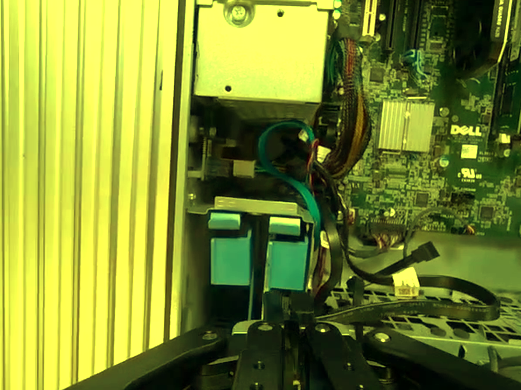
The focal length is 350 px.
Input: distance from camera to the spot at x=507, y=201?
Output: Along the camera's viewing axis, the spot at x=507, y=201 is 0.306 metres out.
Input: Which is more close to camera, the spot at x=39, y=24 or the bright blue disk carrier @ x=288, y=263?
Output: In the depth comparison of the spot at x=39, y=24 and the bright blue disk carrier @ x=288, y=263, the closer one is the bright blue disk carrier @ x=288, y=263.
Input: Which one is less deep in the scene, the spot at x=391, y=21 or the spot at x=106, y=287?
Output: In this photo, of the spot at x=391, y=21 and the spot at x=106, y=287, the one closer to the camera is the spot at x=391, y=21.
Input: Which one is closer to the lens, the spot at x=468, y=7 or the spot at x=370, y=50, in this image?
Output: Of the spot at x=468, y=7 and the spot at x=370, y=50, the one in front from the camera's view is the spot at x=468, y=7.
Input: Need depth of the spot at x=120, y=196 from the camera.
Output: In this image, the depth of the spot at x=120, y=196 is roughly 0.351 metres.
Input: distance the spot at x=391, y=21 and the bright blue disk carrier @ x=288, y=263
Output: The 3D distance between the spot at x=391, y=21 and the bright blue disk carrier @ x=288, y=263 comes to 0.228 metres.
